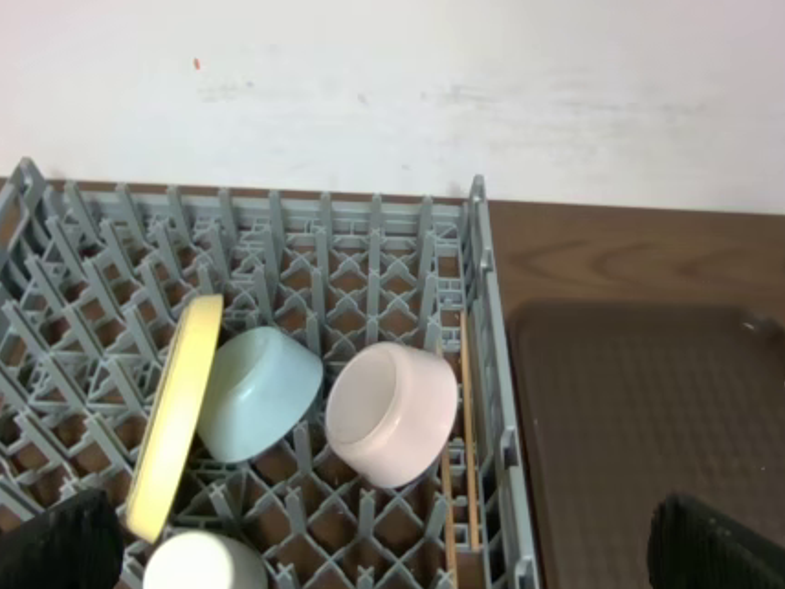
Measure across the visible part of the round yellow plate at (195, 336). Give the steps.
Real span ≈ 16.4 cm
Edges: (141, 536), (207, 295)
Span in pixels = √((207 - 141)² + (536 - 295)²) = 250 px
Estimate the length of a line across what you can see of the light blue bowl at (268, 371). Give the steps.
Real span ≈ 10.7 cm
Edges: (208, 448), (295, 340)
Span in pixels = √((295 - 208)² + (448 - 340)²) = 139 px
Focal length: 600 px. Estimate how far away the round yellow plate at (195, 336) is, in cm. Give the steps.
Depth = focal length × real span / span in pixels = 600 × 16.4 / 250 = 39.4 cm
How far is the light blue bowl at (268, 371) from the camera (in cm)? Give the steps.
Depth = focal length × real span / span in pixels = 600 × 10.7 / 139 = 46.2 cm
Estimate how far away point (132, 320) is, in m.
0.569
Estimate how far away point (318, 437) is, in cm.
54.1
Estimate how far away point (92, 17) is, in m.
0.596
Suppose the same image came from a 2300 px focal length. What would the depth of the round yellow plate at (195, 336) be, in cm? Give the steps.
Depth = focal length × real span / span in pixels = 2300 × 16.4 / 250 = 150.9 cm
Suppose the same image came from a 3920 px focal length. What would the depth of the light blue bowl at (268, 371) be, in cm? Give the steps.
Depth = focal length × real span / span in pixels = 3920 × 10.7 / 139 = 301.8 cm
